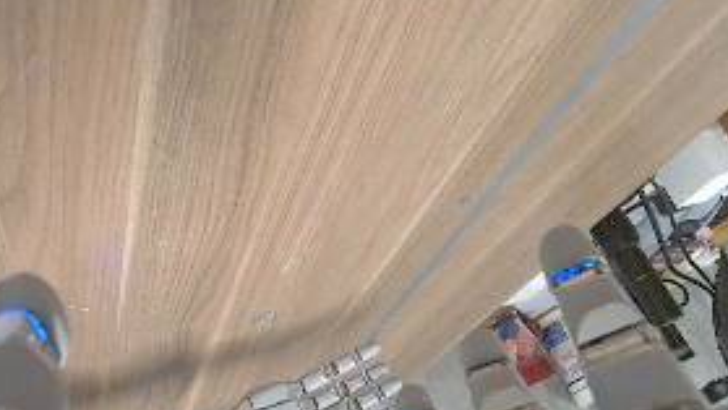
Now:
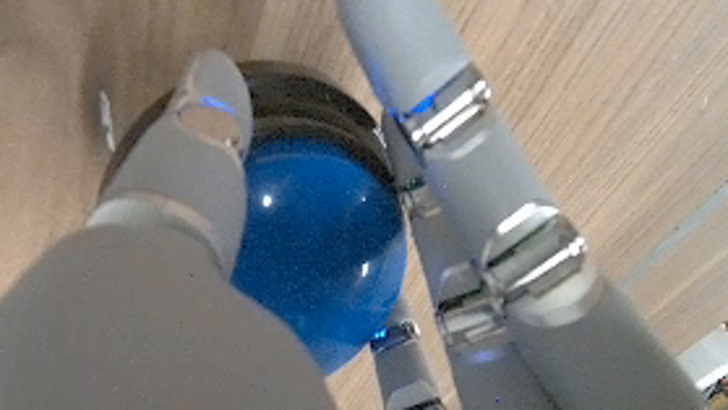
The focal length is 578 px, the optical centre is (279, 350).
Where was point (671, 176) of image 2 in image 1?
out of view
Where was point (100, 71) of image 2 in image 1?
out of view
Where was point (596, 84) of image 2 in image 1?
out of view
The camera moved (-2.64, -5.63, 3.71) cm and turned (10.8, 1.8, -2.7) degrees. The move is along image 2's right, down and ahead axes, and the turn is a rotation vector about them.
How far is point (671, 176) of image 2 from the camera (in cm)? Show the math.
Match in image 1: out of view, so can't triangulate
Estimated depth ~ 34.6 cm
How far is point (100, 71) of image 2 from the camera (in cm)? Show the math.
Match in image 1: out of view, so can't triangulate
Estimated depth ~ 18.1 cm
